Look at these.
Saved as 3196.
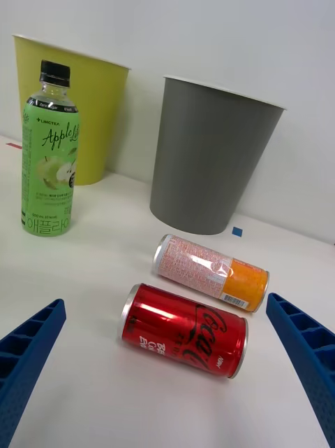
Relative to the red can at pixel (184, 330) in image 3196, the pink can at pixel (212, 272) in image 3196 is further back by 0.091 metres.
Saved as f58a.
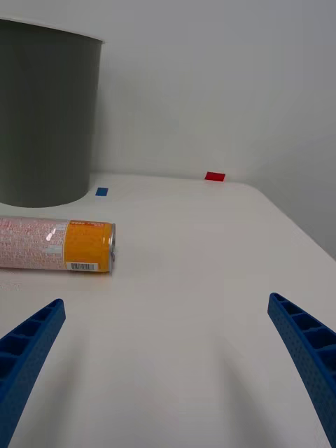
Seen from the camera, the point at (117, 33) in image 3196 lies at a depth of 0.547 metres.
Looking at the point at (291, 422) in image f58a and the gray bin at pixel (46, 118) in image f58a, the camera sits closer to the point at (291, 422) in image f58a.
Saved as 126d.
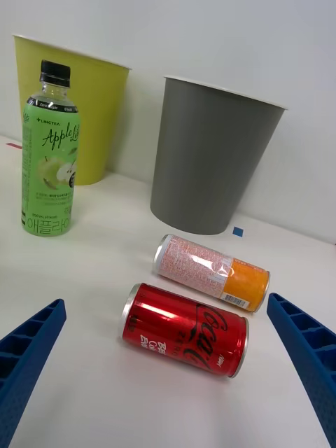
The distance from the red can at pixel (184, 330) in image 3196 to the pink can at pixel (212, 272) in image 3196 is 0.103 metres.
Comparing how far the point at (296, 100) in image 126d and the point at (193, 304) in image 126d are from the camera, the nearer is the point at (193, 304) in image 126d.
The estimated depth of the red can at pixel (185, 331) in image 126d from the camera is 0.223 metres.
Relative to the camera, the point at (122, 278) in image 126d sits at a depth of 0.330 metres.
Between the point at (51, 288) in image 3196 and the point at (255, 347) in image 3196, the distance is 0.224 metres.
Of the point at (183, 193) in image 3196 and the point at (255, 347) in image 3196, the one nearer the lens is the point at (255, 347) in image 3196.
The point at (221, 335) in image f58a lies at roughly 0.243 metres from the camera.
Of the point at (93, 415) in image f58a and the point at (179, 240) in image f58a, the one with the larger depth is the point at (179, 240) in image f58a.
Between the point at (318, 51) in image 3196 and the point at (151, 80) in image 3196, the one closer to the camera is the point at (318, 51) in image 3196.
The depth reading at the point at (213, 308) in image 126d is 0.242 metres.
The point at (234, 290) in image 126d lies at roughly 0.309 metres from the camera.
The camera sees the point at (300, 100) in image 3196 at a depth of 0.505 metres.
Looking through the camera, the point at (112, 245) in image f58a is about 0.274 metres away.
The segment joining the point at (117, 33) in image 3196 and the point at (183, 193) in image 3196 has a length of 0.370 metres.
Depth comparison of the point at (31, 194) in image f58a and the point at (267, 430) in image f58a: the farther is the point at (31, 194) in image f58a.
